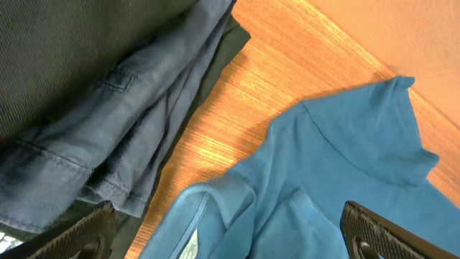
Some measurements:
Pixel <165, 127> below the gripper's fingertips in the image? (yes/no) no
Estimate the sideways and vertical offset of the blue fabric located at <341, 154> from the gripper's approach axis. 15.3 cm right, then 9.9 cm down
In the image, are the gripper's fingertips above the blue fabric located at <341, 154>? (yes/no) no
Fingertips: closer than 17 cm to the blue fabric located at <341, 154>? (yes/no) no
